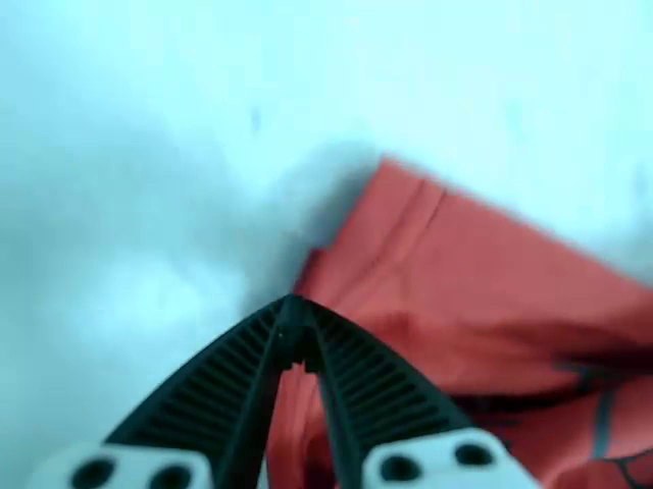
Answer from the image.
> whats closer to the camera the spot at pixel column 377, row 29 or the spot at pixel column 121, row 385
The spot at pixel column 377, row 29.
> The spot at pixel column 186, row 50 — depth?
0.116 m.
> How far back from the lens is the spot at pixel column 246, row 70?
0.118 m.
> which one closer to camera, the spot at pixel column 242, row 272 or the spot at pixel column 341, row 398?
The spot at pixel column 341, row 398.
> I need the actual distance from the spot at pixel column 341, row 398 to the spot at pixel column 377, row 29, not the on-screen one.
0.087 m.
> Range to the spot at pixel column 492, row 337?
0.144 m.
